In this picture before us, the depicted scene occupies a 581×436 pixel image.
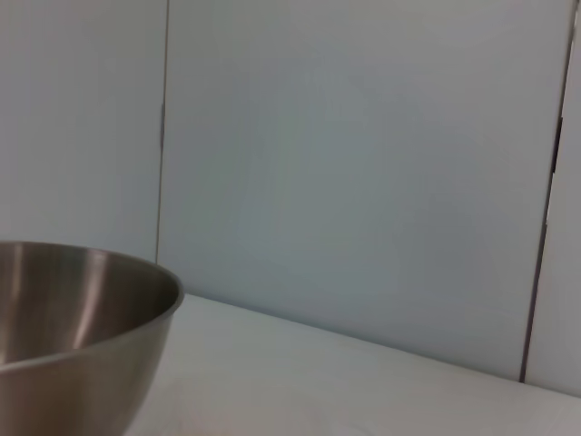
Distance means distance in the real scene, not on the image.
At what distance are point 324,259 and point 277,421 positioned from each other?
195mm

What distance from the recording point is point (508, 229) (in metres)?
0.44

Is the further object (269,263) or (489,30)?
(269,263)

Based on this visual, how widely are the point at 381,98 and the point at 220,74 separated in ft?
0.58

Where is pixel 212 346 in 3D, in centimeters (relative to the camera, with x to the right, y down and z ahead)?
(-7.3, 11.0, 47.8)

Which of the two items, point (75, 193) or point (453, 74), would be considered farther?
point (75, 193)

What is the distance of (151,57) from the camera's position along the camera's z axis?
60.2cm

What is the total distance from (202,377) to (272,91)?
0.27 m

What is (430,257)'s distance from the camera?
1.567 ft

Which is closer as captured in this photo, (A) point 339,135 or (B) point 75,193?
(A) point 339,135

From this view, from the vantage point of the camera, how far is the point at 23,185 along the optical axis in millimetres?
737

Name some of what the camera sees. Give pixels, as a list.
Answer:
- bowl (82,309)

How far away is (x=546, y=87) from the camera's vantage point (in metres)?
0.42

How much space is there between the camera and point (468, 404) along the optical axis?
0.41 m

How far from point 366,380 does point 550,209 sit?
0.20 meters

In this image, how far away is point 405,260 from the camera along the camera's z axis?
0.49 m

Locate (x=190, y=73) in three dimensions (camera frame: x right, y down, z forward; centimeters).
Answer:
(-11.2, -15.3, 57.9)

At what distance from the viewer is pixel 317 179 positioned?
520mm
